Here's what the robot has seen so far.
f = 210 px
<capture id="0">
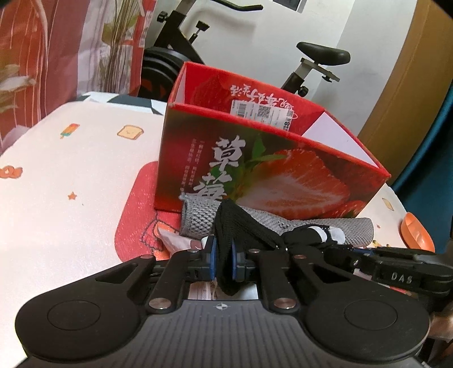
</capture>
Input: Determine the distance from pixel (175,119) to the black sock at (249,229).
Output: 0.103 m
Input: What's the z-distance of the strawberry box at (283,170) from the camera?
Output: 0.206 m
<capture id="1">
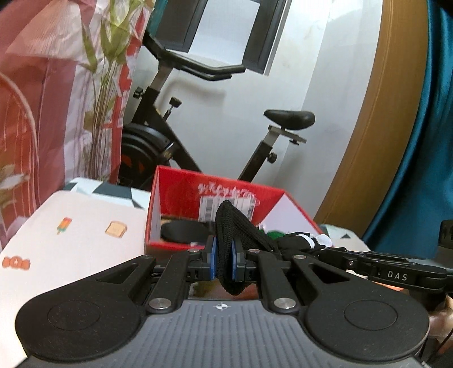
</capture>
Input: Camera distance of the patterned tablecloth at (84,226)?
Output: 0.354 m
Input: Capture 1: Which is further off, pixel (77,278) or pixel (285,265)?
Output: pixel (77,278)
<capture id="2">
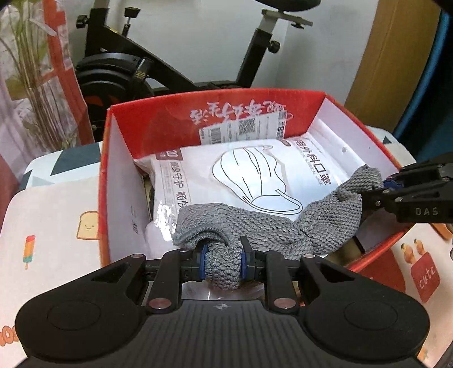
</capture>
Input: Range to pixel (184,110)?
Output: 0.227 m
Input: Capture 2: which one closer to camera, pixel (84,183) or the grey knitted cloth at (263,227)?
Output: the grey knitted cloth at (263,227)
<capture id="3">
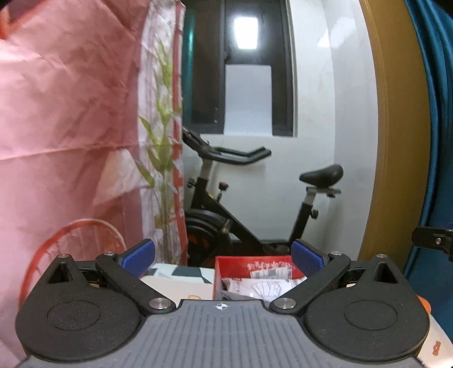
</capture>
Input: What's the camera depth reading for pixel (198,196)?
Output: 1.118 m
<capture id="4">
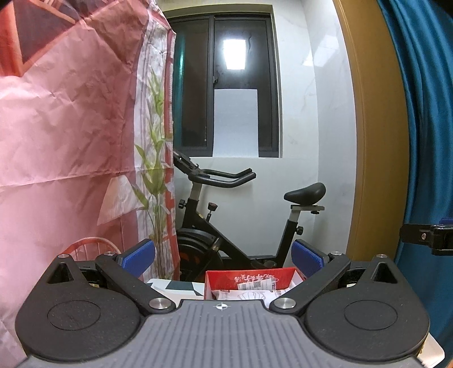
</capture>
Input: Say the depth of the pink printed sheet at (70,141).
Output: 0.348 m
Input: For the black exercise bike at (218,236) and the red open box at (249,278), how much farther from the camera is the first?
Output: 0.546 m
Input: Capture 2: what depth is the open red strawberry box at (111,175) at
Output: 0.147 m
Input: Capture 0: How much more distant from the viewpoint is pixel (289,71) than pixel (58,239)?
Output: 0.832 m
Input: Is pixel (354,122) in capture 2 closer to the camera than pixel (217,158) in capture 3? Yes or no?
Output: yes
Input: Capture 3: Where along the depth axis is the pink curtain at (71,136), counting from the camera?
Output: 0.314 m
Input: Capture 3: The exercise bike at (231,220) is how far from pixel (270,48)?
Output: 1.242 m
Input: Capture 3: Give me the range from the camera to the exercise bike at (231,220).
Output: 1.130 m
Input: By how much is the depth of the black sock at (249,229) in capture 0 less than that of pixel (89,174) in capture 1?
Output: 0.431 m
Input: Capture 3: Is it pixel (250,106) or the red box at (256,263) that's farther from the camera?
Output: pixel (250,106)
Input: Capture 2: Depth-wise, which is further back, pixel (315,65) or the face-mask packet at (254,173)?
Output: pixel (315,65)
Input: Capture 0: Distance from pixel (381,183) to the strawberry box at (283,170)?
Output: 0.164 m
